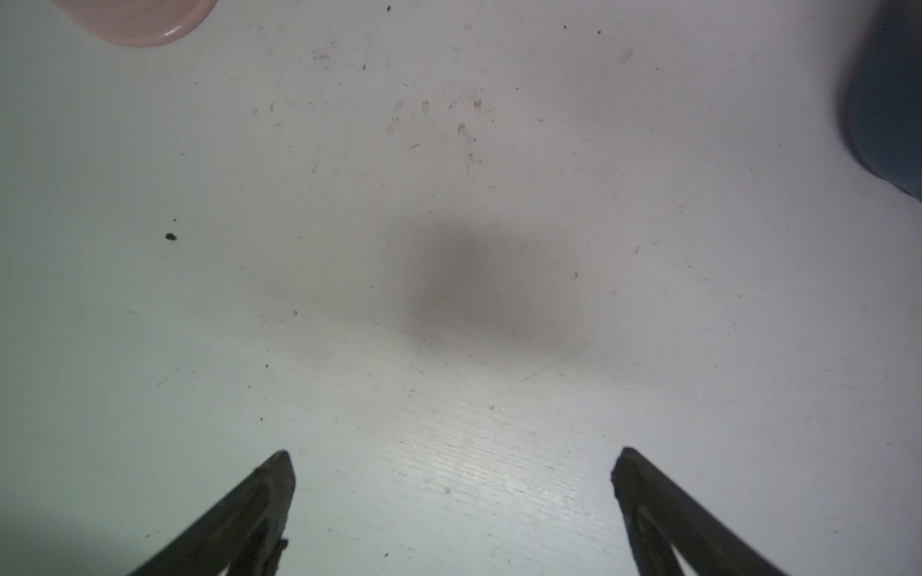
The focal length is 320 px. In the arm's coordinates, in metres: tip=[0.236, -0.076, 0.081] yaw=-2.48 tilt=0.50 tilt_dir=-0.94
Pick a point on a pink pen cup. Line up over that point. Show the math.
Pink pen cup: pixel (129, 22)
Spot straight below the gripper: (454, 392)
Gap right in the picture: about -0.154 m
Gap up in the picture: about 0.170 m
Picture right, in the arm's axes = (cos(yaw), sin(yaw)) = (cos(-2.48), sin(-2.48)) = (-0.789, -0.614)
Picture up, in the arm's axes = (-sin(yaw), cos(yaw)) = (0.614, -0.789)
Move = gap right * picture right + gap up * picture up = -0.154 * (-0.789, -0.614) + 0.170 * (0.614, -0.789) = (0.226, -0.040) m
New position = tip + move = (0.236, -0.076) + (0.226, -0.040) = (0.462, -0.116) m
Length of the move = sqrt(0.226^2 + (-0.040)^2) = 0.230 m
Lined up before moving (within 0.02 m)? 0.230 >= 0.02, so no
